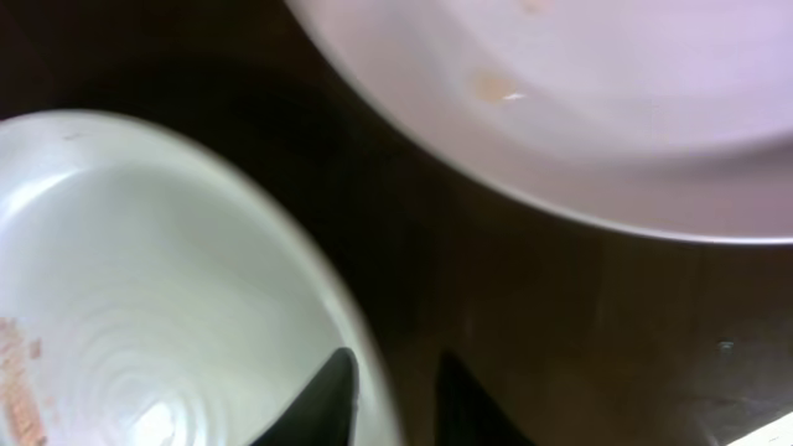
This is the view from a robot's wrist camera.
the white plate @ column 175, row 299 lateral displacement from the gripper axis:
70 millimeters to the left.
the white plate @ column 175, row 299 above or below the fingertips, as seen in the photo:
Above.
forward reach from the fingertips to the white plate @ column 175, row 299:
34 millimeters.
